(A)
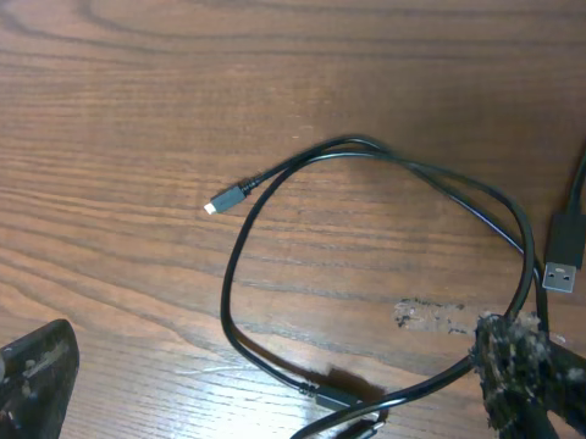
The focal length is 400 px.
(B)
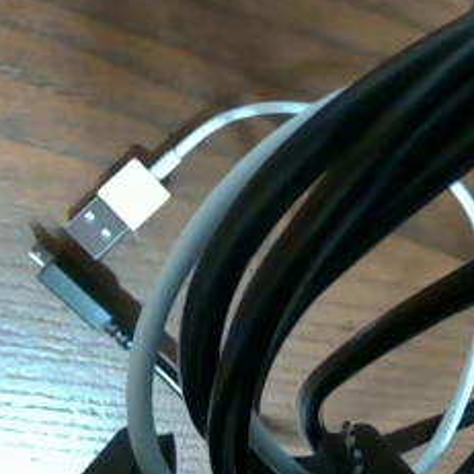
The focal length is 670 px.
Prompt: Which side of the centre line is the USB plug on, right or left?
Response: Left.

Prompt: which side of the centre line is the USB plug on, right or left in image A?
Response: Right.

